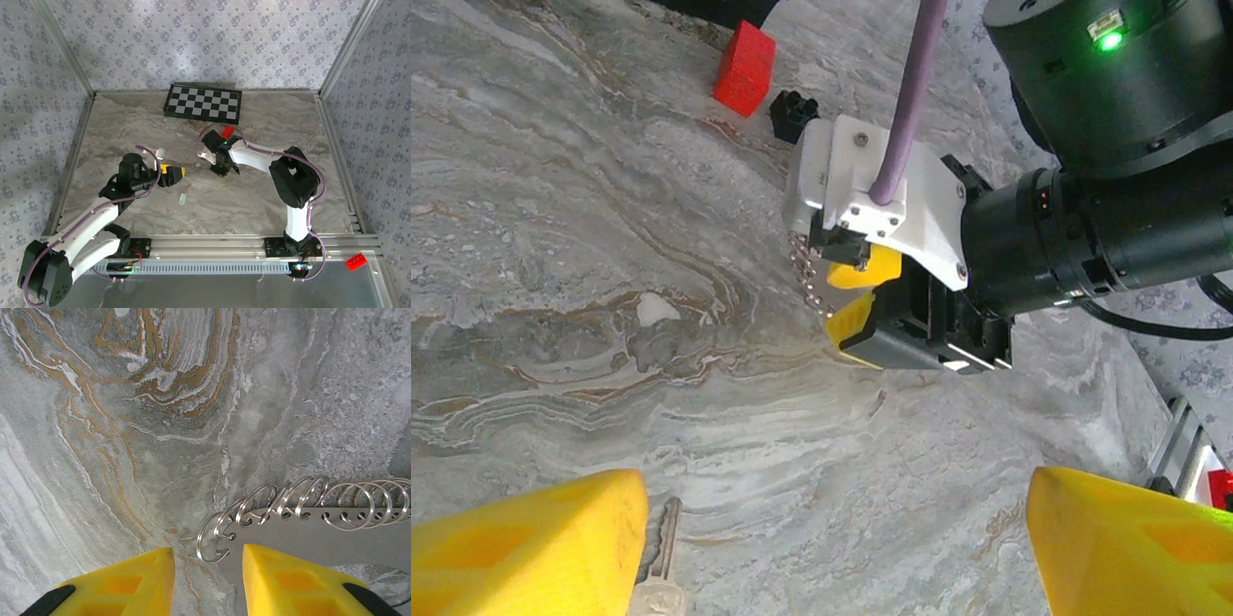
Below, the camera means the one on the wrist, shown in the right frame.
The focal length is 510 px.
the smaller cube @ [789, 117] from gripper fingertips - 12.9in
